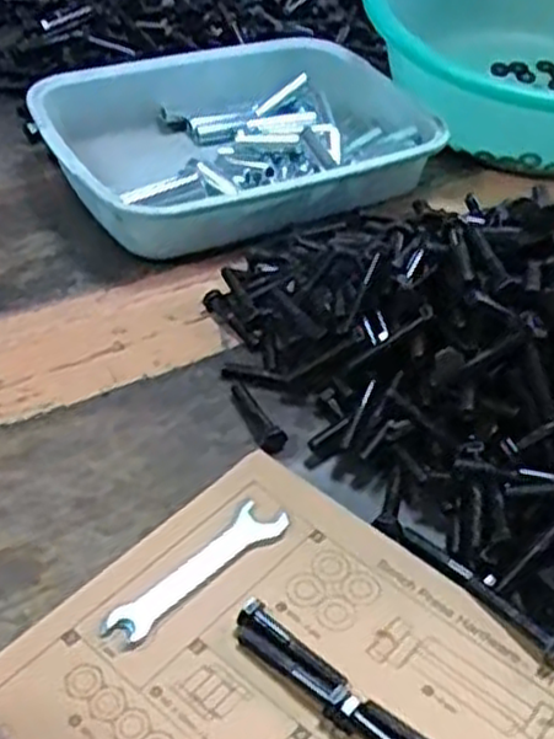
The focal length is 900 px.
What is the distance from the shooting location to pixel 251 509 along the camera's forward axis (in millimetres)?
492

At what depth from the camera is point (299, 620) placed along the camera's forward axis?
0.448 m

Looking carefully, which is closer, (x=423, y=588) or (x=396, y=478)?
(x=423, y=588)

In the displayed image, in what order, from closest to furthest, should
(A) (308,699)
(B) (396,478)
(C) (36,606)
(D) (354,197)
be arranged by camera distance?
(A) (308,699) → (C) (36,606) → (B) (396,478) → (D) (354,197)

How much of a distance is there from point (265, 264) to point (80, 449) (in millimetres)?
213

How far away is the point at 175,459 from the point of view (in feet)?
1.786

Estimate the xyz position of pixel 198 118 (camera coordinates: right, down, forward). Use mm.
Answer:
(-74, -236, 859)

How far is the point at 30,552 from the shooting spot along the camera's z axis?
487 millimetres

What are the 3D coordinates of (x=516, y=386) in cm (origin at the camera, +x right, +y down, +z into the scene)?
(13.3, 1.0, 49.8)

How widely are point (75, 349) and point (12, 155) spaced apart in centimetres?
29.5

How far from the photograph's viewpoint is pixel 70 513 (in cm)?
51.1

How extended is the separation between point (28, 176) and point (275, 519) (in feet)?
1.500

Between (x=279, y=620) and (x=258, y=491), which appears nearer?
(x=279, y=620)

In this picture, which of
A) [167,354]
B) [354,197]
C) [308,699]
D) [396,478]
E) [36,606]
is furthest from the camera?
[354,197]

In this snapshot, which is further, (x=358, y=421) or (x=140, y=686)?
(x=358, y=421)

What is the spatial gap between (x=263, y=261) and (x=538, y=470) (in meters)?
0.281

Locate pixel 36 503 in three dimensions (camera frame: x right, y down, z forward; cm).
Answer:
(-13.8, 7.7, 51.4)

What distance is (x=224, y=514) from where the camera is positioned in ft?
1.607

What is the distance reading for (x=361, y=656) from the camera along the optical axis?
435mm

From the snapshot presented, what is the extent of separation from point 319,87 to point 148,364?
16.19 inches

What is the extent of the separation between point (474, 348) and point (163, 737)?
268 millimetres

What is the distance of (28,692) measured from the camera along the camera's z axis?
15.95 inches

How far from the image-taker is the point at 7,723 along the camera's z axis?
1.291 feet
